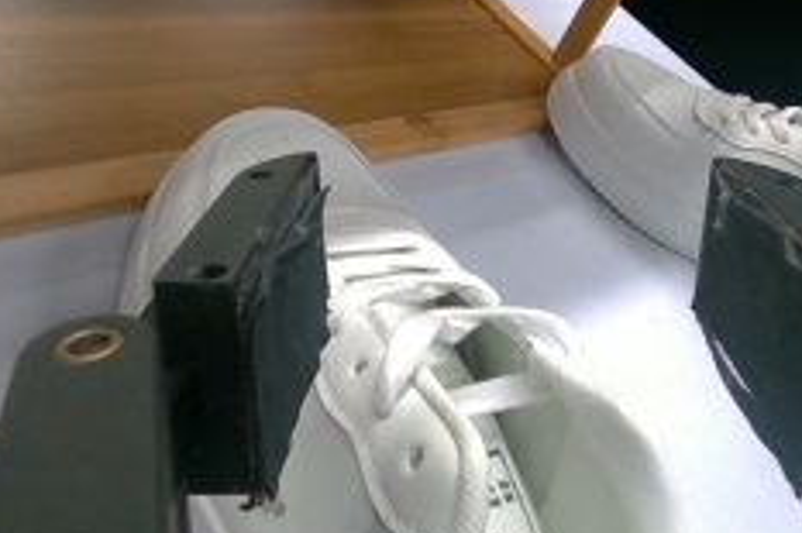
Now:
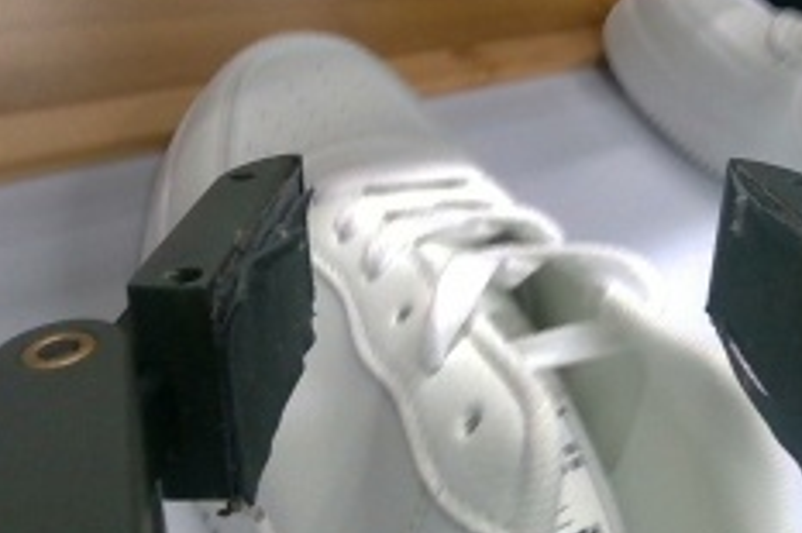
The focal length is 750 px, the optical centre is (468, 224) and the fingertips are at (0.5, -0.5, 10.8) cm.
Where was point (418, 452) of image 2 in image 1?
[371, 484]
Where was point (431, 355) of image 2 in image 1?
[384, 402]
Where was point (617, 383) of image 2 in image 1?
[544, 428]
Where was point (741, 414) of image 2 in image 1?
[647, 455]
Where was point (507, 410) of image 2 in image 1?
[446, 449]
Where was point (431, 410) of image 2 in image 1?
[382, 449]
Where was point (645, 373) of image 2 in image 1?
[567, 419]
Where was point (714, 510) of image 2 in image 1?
out of view
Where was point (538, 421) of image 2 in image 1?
[471, 458]
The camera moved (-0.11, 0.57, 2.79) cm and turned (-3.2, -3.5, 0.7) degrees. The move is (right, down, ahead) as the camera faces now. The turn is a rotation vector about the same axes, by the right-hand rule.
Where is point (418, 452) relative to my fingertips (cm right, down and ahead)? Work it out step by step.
In image 1: (371, 484)
Lens distortion: small
With the camera's turn undone = (371, 484) rotated by (3.2, 3.5, -0.7) degrees = (421, 437)
Shift in y = 437 − 452 = -15 px
Pixels from centre = 437 − 224 = 213 px
Depth = (focal length × move down − pixels from centre × move ahead) / shift = (750 × 0.57 − 213 × 2.79) / (-15) = (427.5 − 594.27) / (-15) = -166.77 / (-15) = 11.1 cm
Right of the camera = (x − centre x) × depth / focal length = (418 − 468) × 11.1 / 750 = -0.7 cm
Down from the camera = (y − centre y) × depth / focal length = (452 − 224) × 11.1 / 750 = 3.4 cm
From the fingertips = (right, down, depth) − fingertips = (-0.7, 3.4, 11.1) − (0.5, -0.5, 10.8) = (-1.2, 3.9, 0.3) cm
If I closed now, would that point be between the fingertips? no
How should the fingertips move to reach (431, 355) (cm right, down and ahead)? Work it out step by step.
In image 1: (384, 402)
Lens distortion: small
With the camera's turn undone = (384, 402) rotated by (3.2, 3.5, -0.7) degrees = (433, 358)
Shift in y = 358 − 355 = 3 px, too small to triangulate
Estimated depth ≈ 12.8 cm
Right of the camera = (x − centre x) × depth / focal length = (431 − 468) × 12.8 / 750 = -0.6 cm
Down from the camera = (y − centre y) × depth / focal length = (355 − 224) × 12.8 / 750 = 2.2 cm
From the fingertips = (right, down, depth) − fingertips = (-0.6, 2.2, 12.8) − (0.5, -0.5, 10.8) = (-1.1, 2.7, 2.0) cm
If I closed now, would that point be between the fingertips? no
